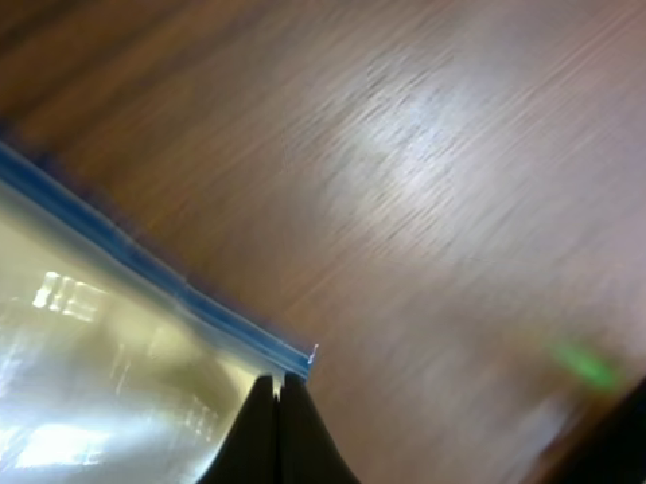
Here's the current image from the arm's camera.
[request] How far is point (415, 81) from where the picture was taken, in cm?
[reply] It's about 12.3 cm away.
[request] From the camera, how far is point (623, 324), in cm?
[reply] It's about 24.7 cm away.
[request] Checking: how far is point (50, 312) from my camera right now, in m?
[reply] Point (50, 312) sits about 0.092 m away.
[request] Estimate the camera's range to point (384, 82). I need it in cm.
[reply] Its depth is about 11.8 cm.
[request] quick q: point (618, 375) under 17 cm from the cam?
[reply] no
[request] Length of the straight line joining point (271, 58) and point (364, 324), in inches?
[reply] That's roughly 3.4 in.
